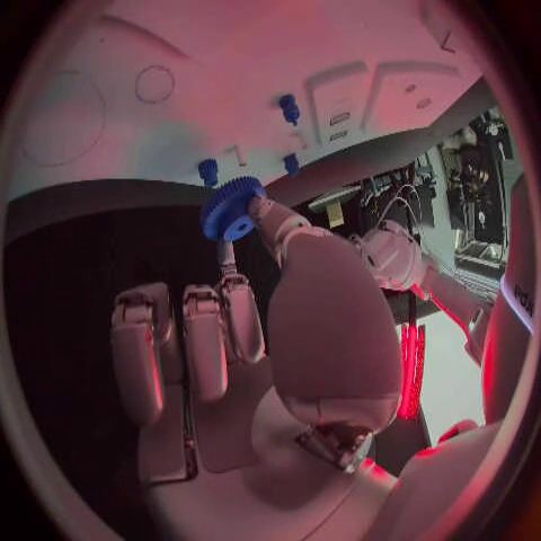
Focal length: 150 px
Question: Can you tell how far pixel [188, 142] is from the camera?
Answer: Roughly 10.9 centimetres.

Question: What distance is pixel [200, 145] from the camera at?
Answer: Maybe 12.0 centimetres.

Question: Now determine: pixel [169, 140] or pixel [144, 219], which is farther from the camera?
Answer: Looks like pixel [144, 219].

